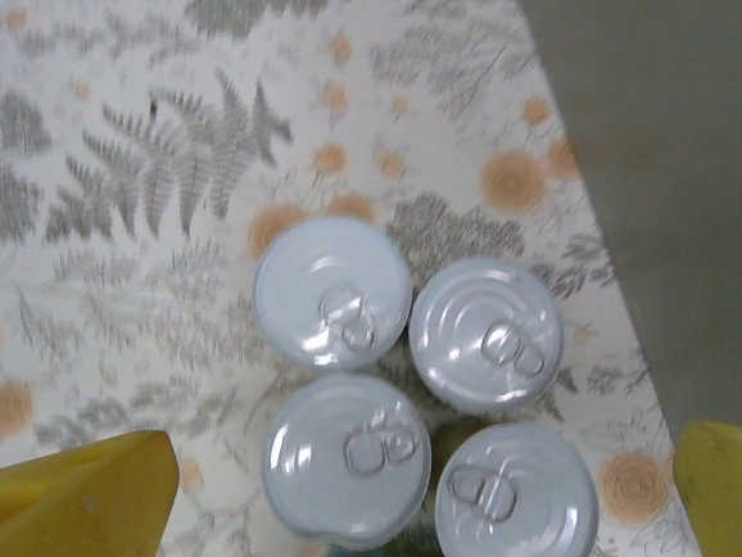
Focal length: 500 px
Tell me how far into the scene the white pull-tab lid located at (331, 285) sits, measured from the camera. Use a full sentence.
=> Along the camera's viewing axis, the white pull-tab lid located at (331, 285) is 24cm out.
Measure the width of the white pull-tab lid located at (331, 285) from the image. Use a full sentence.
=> To grasp the white pull-tab lid located at (331, 285), the gripper must open about 7cm.
